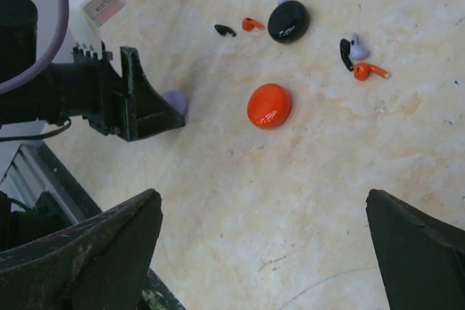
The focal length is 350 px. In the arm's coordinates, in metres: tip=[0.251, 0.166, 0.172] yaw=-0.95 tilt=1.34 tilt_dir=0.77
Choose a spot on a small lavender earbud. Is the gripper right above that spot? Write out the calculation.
Small lavender earbud: pixel (359, 53)
Spot straight below the gripper: (379, 246)
Gap right in the image ~ 0.008 m (measured parallel to the ground, though from here the point appears left of the landing spot)
Gap up in the image ~ 0.175 m
Image right, in the arm's axes = (cos(yaw), sin(yaw)) = (cos(-0.95), sin(-0.95)) = (0.582, -0.813)
Image up, in the arm's axes = (-sin(yaw), cos(yaw)) = (0.813, 0.582)
Move = gap right * image right + gap up * image up = 0.008 * (0.582, -0.813) + 0.175 * (0.813, 0.582) = (0.147, 0.095) m
Target = tip + move = (0.251, 0.166) + (0.147, 0.095) = (0.398, 0.261) m
Length of the move = sqrt(0.147**2 + 0.095**2) = 0.175 m
Lined up (within 0.02 m)? 0.175 >= 0.02, so no
